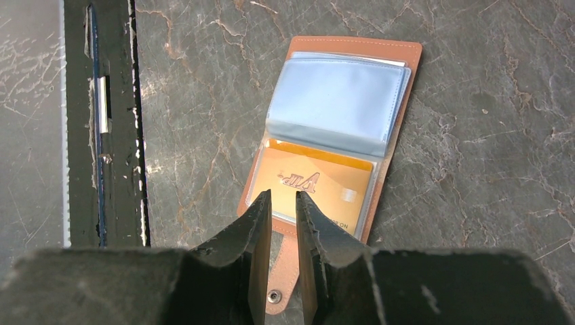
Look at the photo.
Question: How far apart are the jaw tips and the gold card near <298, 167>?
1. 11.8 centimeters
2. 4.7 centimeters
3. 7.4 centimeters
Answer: 3

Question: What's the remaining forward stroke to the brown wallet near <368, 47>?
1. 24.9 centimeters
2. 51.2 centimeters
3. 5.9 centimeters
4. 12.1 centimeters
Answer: 4

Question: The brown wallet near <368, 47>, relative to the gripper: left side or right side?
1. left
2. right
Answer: 2

